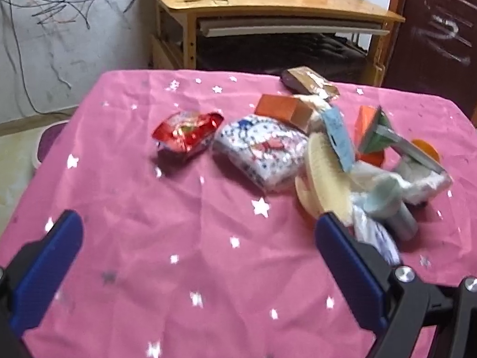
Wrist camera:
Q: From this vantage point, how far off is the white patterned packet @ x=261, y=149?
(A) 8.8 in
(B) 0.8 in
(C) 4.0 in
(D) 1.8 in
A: A
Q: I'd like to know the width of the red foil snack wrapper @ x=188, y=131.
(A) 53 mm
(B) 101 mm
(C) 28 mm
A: A
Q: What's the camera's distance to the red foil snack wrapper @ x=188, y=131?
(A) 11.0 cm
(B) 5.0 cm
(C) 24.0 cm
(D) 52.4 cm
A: C
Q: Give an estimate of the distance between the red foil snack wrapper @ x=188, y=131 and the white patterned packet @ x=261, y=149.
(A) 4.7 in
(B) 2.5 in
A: B
